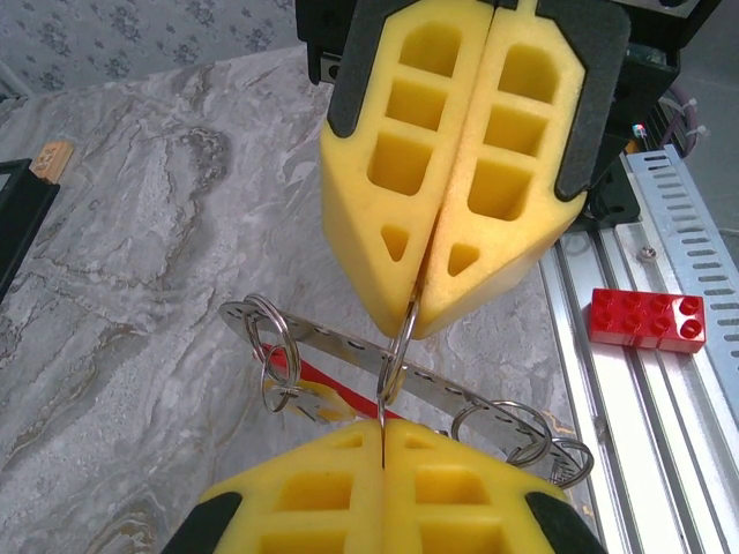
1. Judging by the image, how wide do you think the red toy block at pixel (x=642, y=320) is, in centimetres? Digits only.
3.5
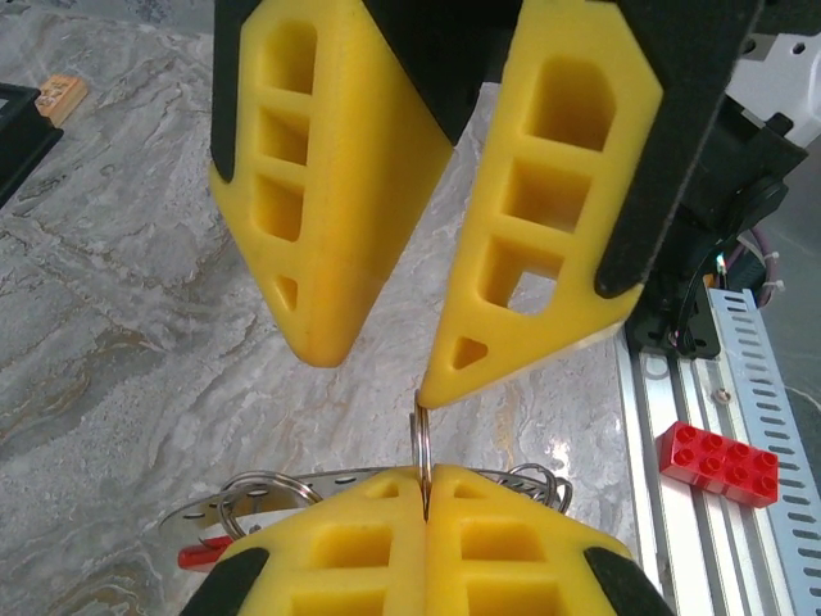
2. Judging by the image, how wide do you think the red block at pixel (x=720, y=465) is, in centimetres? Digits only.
3.7
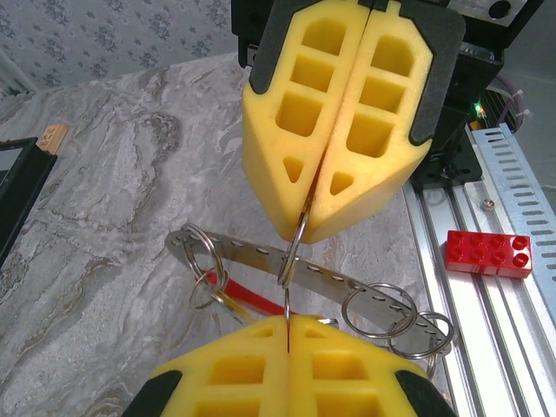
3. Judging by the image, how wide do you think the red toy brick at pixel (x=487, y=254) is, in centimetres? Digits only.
3.6
